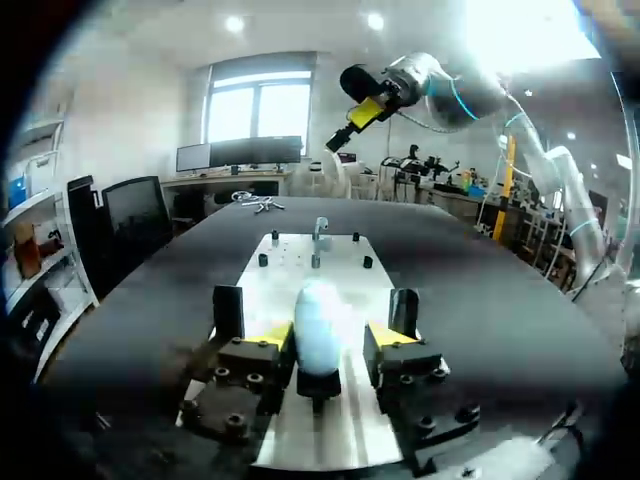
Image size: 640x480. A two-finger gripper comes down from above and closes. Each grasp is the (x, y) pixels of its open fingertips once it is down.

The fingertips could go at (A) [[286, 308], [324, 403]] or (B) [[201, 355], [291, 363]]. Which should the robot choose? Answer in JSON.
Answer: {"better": "A", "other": "finger_hits_object"}

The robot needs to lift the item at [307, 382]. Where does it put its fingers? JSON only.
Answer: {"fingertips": [[273, 351], [364, 355]]}

